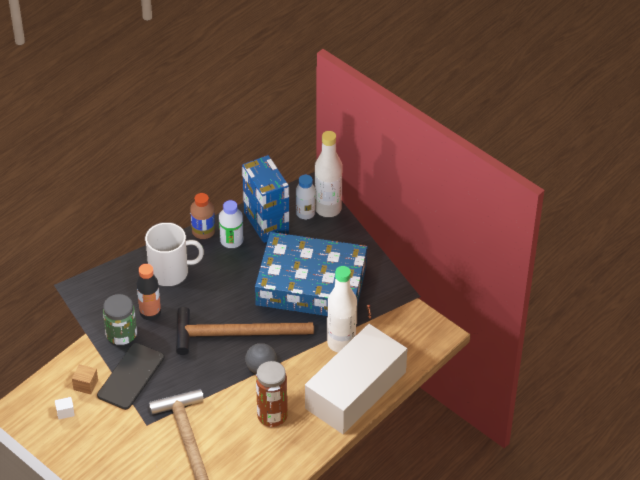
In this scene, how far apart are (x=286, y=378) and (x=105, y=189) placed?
1.486 metres

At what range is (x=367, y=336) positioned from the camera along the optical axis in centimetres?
392.1

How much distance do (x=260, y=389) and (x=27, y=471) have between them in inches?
22.30

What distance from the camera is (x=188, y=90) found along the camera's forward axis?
537.3cm

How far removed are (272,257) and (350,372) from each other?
1.198 ft

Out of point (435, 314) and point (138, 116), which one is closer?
point (435, 314)

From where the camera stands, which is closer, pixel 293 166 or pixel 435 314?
pixel 435 314

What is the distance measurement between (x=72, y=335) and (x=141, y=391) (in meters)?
0.902

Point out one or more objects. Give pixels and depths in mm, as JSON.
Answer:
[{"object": "block", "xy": [85, 379], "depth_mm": 3900}, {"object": "hammer", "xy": [184, 426], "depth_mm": 3840}]

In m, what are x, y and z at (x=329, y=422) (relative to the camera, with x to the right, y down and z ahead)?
(0.019, 0.373, 3.866)

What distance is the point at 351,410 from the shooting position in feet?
12.562

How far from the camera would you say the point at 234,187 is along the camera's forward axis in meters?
5.127

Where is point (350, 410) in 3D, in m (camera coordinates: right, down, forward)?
(0.062, 0.345, 3.825)

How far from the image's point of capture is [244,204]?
423.2 centimetres

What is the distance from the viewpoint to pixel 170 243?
4.135 meters

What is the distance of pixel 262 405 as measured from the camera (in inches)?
150.35

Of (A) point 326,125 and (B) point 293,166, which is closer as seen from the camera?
(A) point 326,125

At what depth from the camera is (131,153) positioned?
5209mm
